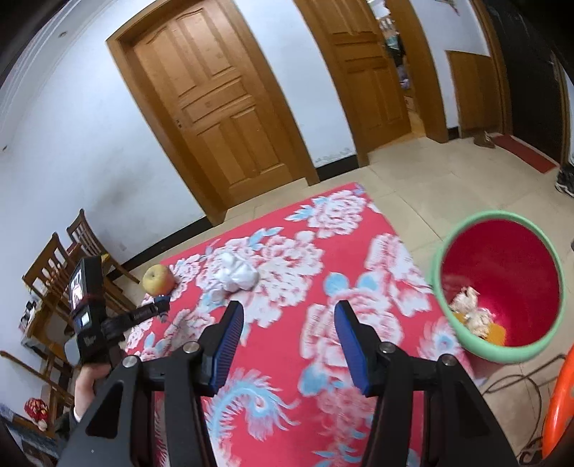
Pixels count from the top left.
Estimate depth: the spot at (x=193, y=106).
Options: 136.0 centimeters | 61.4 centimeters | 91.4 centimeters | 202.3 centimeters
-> 136.0 centimeters
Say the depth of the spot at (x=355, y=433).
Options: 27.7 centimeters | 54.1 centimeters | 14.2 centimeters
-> 14.2 centimeters
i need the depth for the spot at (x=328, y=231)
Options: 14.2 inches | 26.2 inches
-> 14.2 inches
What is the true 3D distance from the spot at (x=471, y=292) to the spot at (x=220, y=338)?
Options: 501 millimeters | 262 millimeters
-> 501 millimeters
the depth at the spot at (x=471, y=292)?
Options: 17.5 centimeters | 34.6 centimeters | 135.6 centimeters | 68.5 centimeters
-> 34.6 centimeters
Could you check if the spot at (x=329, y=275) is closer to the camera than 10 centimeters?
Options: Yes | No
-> No
